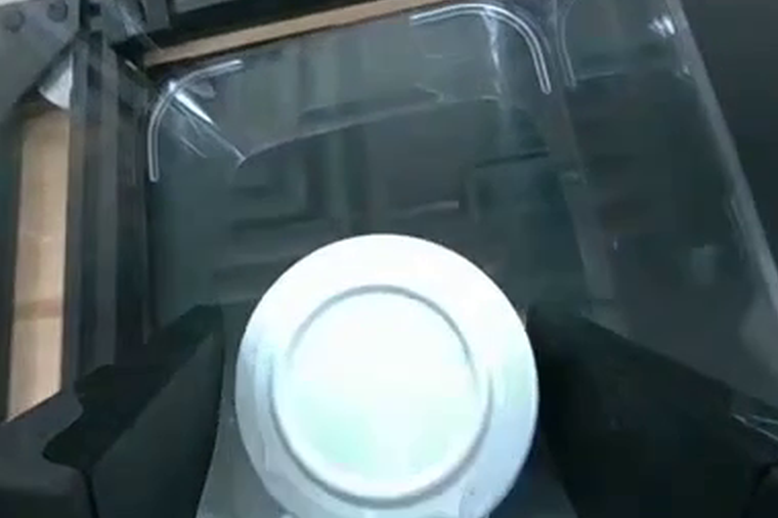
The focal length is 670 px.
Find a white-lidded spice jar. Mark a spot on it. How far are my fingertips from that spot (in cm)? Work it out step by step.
Where the fingertips would meet: pixel (378, 331), depth ≈ 11.0 cm
White-lidded spice jar: pixel (387, 383), depth ≈ 8.5 cm
Forward = object depth − fingertip depth = 8.5 − 11.0 = -2.5 cm
Right of the fingertips ≈ -0.1 cm
Down from the fingertips ≈ 0.3 cm
Distance = √(forward² + right² + down²) = √((-2.5)² + (-0.1)² + 0.3²) = 2.5 cm
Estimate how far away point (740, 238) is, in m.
0.194
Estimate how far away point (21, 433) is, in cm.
6.3
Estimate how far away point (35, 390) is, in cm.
23.1
